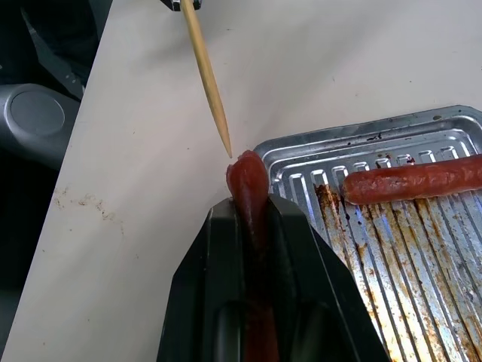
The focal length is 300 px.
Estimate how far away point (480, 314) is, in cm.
13.9
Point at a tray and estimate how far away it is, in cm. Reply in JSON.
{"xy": [410, 253], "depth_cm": 15.1}
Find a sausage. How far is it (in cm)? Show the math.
Pixel: (444, 177)
Edges: (411, 165), (415, 198)
Span in pixels = √((415 - 411)² + (198 - 165)²) = 33 px
Actual span ≈ 1.7 cm
Depth = focal length · actual span / span in pixels = 300 · 1.7 / 33 = 15.5 cm
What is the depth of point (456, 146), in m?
0.169
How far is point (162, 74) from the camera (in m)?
0.206
